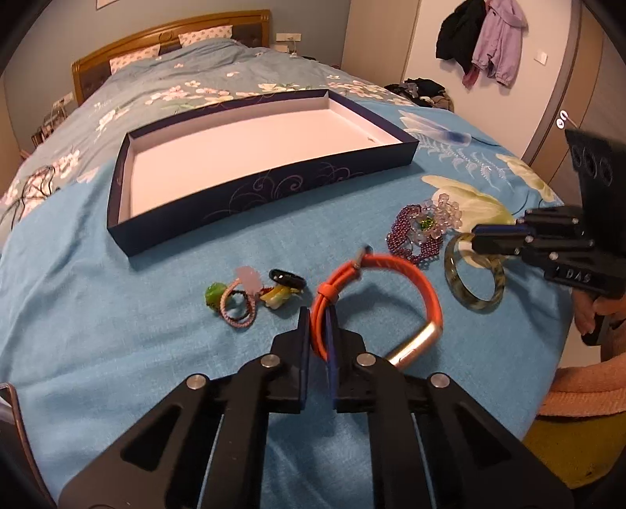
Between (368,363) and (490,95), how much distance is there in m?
1.806

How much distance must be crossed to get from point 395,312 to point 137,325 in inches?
6.27

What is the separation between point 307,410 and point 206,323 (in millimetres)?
72

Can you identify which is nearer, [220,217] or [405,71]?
[220,217]

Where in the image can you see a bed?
[98, 313]

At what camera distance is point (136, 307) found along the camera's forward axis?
0.119 meters

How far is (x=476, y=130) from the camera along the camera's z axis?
0.412 meters

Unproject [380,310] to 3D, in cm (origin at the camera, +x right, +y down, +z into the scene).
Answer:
(3.9, 3.5, 13.9)

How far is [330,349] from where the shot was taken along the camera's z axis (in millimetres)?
88

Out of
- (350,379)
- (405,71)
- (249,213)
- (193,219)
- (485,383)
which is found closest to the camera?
(350,379)

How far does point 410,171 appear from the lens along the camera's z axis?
24.0cm

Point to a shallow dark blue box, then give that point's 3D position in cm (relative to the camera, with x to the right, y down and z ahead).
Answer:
(270,188), at (-3.4, -4.8, 17.4)

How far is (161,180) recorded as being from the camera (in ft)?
0.630

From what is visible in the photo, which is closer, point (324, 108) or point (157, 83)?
point (324, 108)

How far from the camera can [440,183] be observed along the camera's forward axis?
235 mm

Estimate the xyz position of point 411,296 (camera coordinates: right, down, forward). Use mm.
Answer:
(62, 29, 147)

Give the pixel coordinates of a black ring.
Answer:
(288,278)

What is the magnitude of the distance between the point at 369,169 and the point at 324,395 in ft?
0.640

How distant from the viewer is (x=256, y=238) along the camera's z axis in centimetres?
16.2

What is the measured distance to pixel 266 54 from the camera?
1.175m

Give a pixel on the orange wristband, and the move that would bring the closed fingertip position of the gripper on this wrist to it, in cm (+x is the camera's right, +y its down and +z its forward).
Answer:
[427, 290], offset (5.7, -1.5, -1.7)
